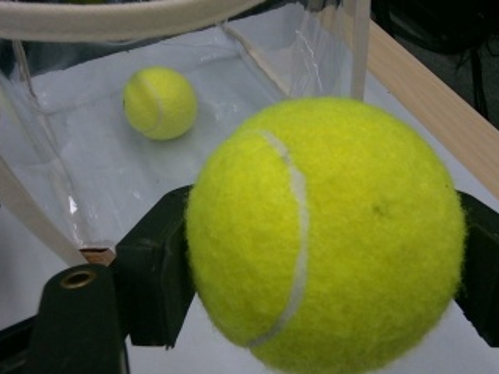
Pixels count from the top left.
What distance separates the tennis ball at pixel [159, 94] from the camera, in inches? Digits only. 11.5
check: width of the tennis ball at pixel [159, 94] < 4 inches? yes
